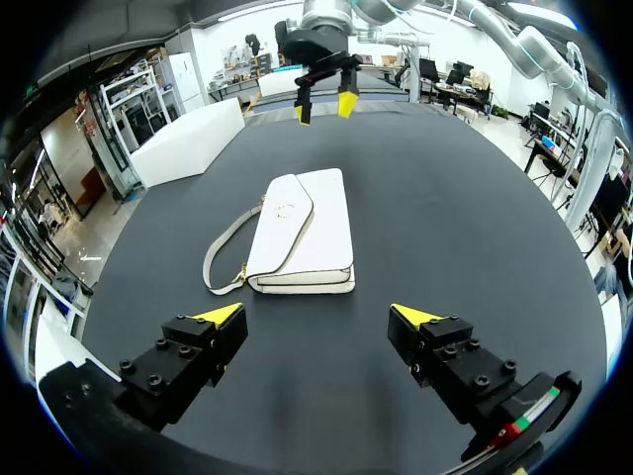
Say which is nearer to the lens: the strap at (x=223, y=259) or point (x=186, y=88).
The strap at (x=223, y=259)
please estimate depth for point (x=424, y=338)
Approximately 2.7 inches
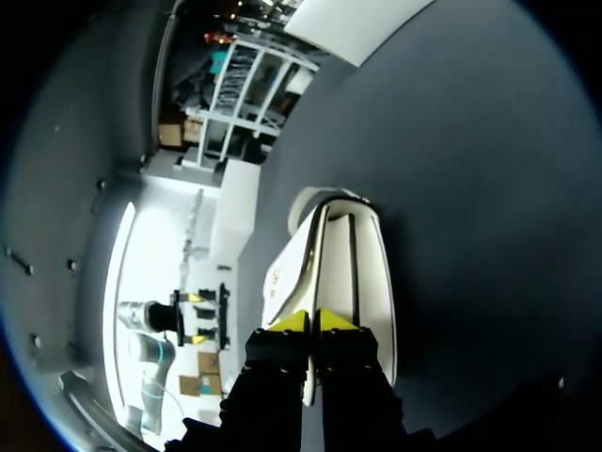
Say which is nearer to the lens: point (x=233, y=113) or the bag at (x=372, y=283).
The bag at (x=372, y=283)
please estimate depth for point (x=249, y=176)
Approximately 29.1 inches
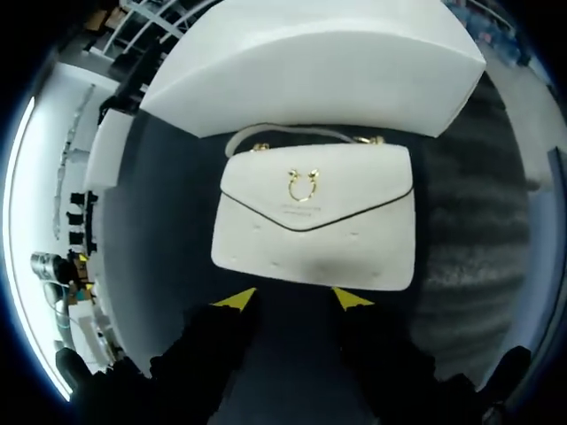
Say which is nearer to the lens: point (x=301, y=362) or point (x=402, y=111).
Point (x=402, y=111)
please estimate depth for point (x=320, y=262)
Approximately 6.0 inches
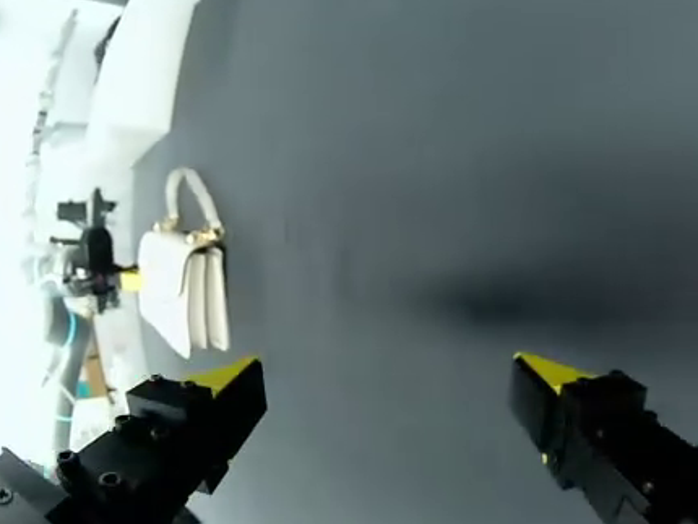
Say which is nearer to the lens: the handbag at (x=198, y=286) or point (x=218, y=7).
The handbag at (x=198, y=286)
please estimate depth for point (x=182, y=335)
Approximately 14.4 inches
